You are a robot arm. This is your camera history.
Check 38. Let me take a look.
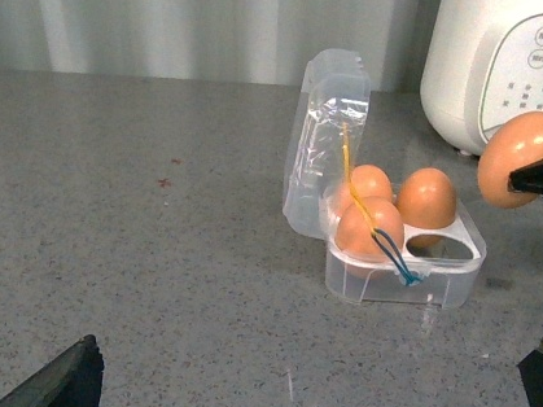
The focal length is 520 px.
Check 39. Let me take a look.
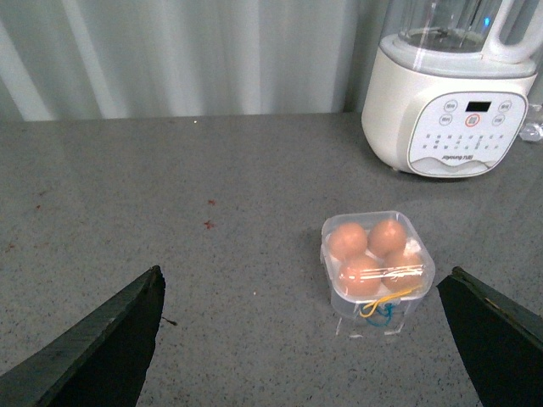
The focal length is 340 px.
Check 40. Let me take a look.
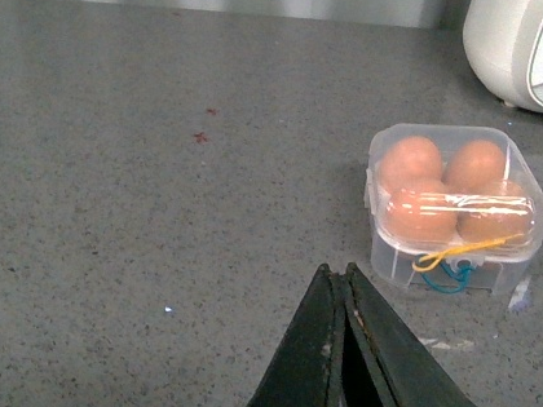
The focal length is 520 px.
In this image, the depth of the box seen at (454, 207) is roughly 28.6 cm.
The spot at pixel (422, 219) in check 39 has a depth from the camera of 46.7 cm.
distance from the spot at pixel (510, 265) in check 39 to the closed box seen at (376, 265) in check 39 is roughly 20.2 cm
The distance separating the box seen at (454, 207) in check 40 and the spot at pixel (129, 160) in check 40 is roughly 25.2 cm.
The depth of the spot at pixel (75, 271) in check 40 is 31.6 cm.
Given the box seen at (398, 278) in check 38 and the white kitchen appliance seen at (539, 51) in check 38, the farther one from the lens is the white kitchen appliance.
